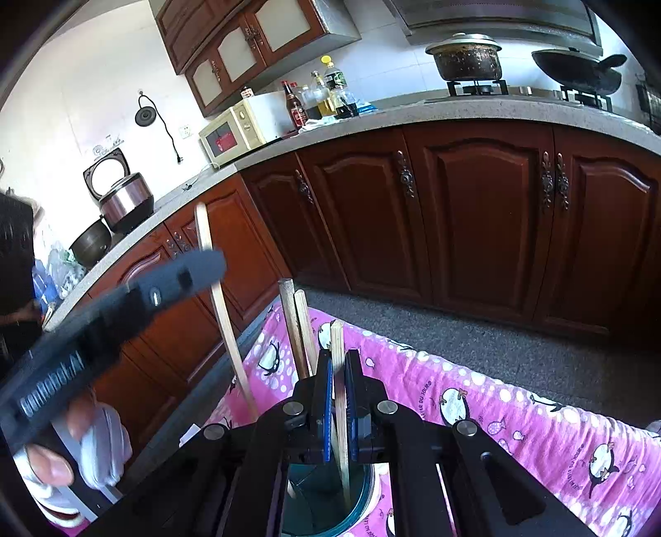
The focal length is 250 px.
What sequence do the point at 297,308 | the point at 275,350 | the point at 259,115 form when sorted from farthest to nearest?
1. the point at 259,115
2. the point at 275,350
3. the point at 297,308

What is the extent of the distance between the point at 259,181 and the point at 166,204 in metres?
0.418

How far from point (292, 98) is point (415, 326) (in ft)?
3.842

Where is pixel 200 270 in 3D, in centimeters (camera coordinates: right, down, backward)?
(-6.2, -1.1, -10.7)

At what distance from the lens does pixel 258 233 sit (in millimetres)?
1194

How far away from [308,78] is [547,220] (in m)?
1.325

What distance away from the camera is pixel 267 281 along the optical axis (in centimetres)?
130.6

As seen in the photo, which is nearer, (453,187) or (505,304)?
(453,187)

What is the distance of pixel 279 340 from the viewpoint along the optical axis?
38.9 centimetres

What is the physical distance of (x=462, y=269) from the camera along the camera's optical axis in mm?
765

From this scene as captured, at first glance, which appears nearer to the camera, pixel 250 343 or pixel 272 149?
pixel 272 149

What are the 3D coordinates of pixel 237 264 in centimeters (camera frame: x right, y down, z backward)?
(-45.4, -13.6, -114.4)

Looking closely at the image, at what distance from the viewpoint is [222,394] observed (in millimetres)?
1075

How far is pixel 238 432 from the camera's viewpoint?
0.070 m

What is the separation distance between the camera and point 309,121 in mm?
815

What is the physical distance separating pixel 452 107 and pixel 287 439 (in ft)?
2.173

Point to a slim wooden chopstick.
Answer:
(340,409)

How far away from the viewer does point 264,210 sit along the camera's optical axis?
113.5 cm
